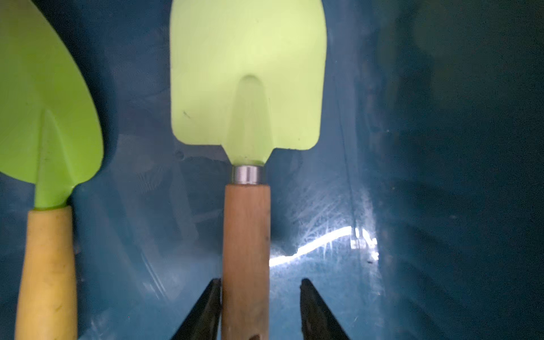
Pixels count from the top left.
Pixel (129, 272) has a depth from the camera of 12.9 cm.
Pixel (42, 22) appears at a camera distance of 8.1 cm.
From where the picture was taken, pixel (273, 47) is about 8.6 cm away.
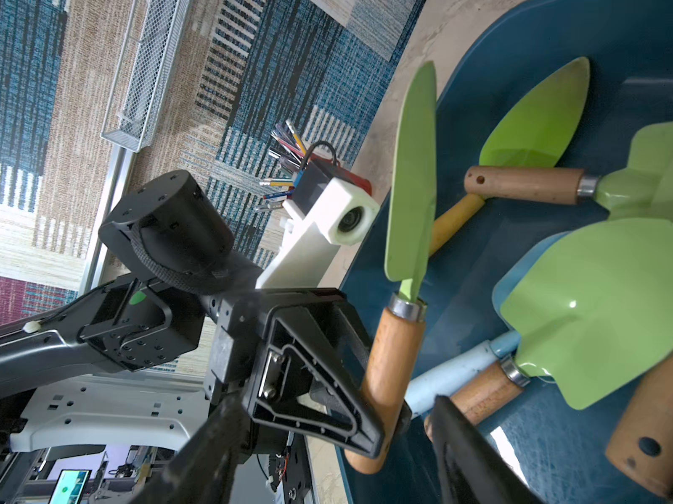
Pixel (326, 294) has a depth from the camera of 22.4 cm.
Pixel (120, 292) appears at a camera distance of 25.3 cm.
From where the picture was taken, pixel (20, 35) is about 42.9 cm away.
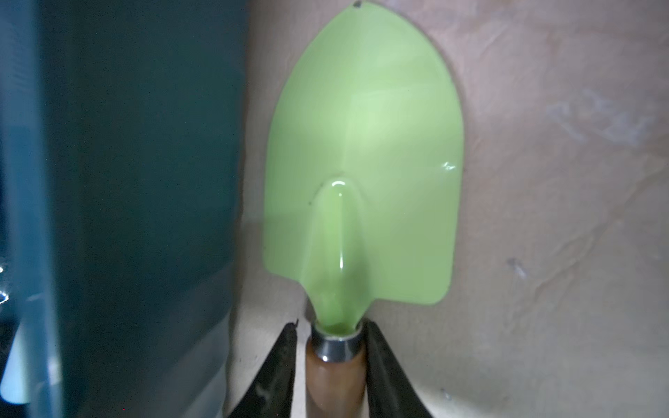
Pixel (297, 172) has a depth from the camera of 9.5 cm.
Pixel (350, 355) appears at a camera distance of 8.2 cm.
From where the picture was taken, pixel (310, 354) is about 8.4 cm away.
